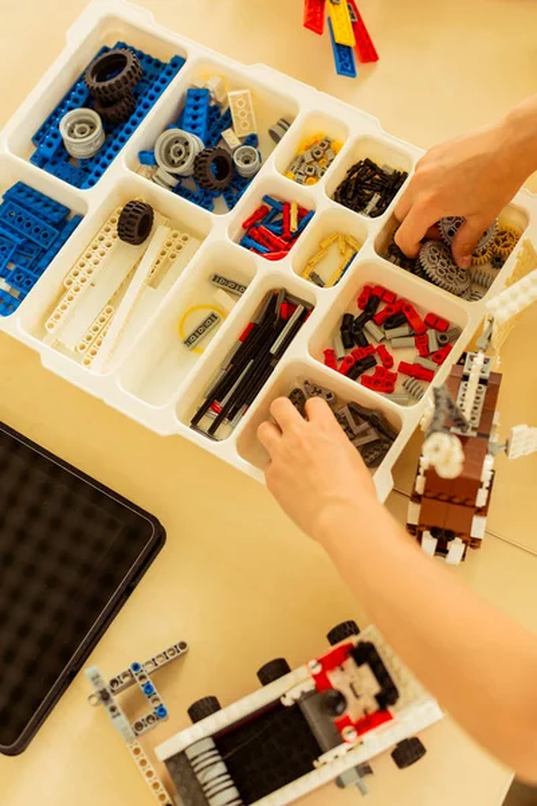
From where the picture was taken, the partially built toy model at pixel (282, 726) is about 34.0 inches away.
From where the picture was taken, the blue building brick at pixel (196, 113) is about 40.3 inches away.
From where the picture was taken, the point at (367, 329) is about 38.7 inches away.
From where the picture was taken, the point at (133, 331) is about 39.1 inches away.
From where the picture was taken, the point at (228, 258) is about 39.2 inches away.
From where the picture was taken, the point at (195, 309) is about 39.4 inches away.
